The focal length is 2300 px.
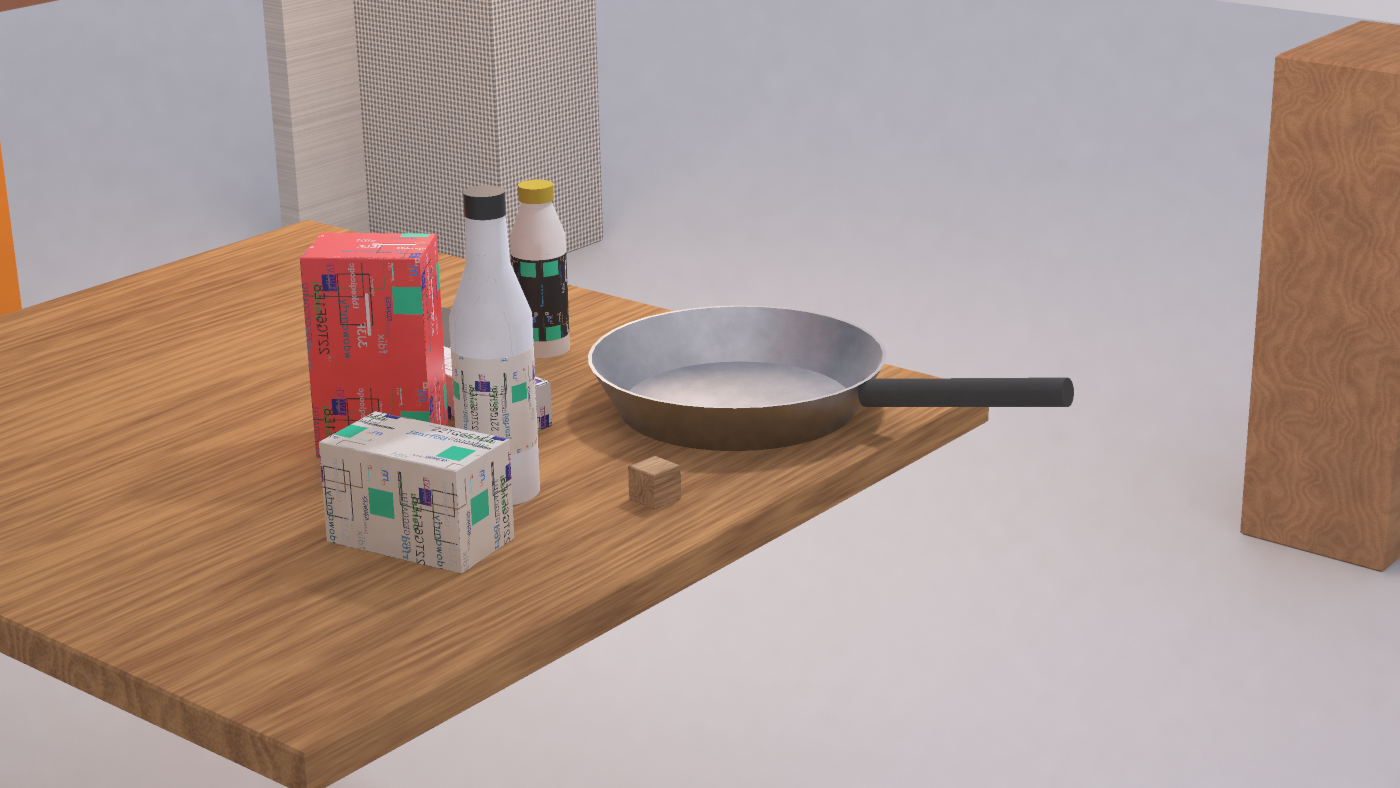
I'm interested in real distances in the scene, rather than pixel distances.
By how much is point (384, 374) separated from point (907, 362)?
80.21 inches

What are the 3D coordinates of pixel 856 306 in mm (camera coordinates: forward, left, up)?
(3964, -270, 151)

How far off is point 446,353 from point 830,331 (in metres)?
0.320

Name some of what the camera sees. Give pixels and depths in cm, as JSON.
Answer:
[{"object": "box", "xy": [417, 491], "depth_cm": 157.3}, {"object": "bottle", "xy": [494, 342], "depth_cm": 163.9}]

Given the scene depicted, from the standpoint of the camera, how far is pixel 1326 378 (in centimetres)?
291.5

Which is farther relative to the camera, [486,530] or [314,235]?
[314,235]

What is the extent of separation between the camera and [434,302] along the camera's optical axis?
1766 millimetres

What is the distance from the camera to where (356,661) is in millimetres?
1461

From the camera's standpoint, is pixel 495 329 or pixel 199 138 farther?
pixel 199 138

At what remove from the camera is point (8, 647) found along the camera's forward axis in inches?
60.38

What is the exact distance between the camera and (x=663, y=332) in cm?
193.9

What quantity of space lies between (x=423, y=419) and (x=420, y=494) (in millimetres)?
192

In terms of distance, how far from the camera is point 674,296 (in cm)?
403.1

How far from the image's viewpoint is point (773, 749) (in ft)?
8.385

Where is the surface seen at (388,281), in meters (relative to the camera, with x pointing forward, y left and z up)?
(1.719, 0.233, 0.084)

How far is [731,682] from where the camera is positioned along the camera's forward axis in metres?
2.703

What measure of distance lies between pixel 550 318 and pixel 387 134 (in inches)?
92.36

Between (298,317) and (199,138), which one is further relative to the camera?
(199,138)
